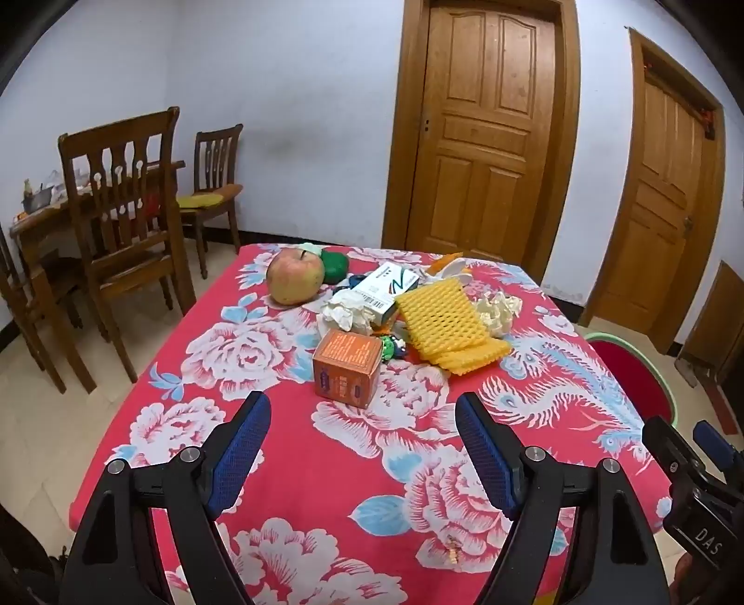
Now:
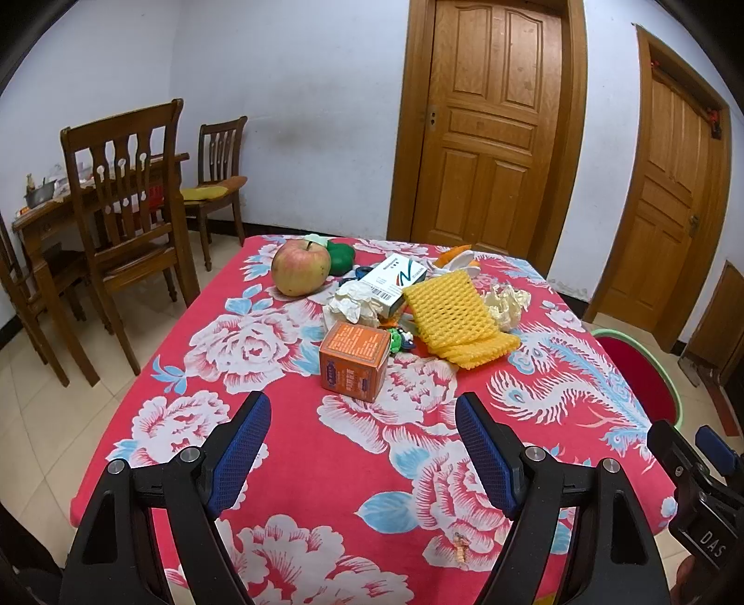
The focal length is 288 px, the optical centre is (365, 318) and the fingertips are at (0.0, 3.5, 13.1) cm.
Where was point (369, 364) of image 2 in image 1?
[362, 371]
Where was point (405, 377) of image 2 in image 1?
[397, 384]
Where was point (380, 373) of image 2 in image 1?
[373, 380]
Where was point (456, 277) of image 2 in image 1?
[448, 285]
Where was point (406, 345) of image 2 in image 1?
[398, 352]
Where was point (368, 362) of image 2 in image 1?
[361, 369]
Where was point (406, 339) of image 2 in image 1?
[398, 347]
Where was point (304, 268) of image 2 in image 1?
[299, 277]
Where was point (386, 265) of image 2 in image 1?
[379, 274]
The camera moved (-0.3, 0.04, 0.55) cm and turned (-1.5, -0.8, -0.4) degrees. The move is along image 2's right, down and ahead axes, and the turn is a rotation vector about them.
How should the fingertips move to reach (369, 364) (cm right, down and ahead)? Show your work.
Same point in image 1: (362, 371)
Lens distortion: small
With the camera's turn undone = (362, 371) rotated by (1.5, 0.8, 0.4) degrees = (366, 363)
Disparity in x = 366 - 369 = -3 px, too small to triangulate
Depth by eye ≈ 21.0 cm
Right of the camera = (x - centre x) · depth / focal length = (369 - 365) · 21.0 / 288 = 0.3 cm
Down from the camera = (y - centre y) · depth / focal length = (364 - 318) · 21.0 / 288 = 3.4 cm
From the fingertips = (right, down, depth) - fingertips = (0.3, 3.4, 21.0) - (0.0, 3.5, 13.1) = (0.3, -0.1, 7.9) cm
Between the fingers? no
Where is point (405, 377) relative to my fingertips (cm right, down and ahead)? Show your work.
Same point in image 1: (397, 384)
Lens distortion: small
With the camera's turn undone = (397, 384) rotated by (1.5, 0.8, 0.4) degrees = (400, 376)
Disparity in x = 400 - 405 = -5 px, too small to triangulate
Depth by eye ≈ 25.6 cm
Right of the camera ≈ 3.6 cm
Down from the camera ≈ 5.4 cm
From the fingertips = (right, down, depth) - fingertips = (3.6, 5.4, 25.6) - (0.0, 3.5, 13.1) = (3.6, 1.9, 12.5) cm
Between the fingers? no
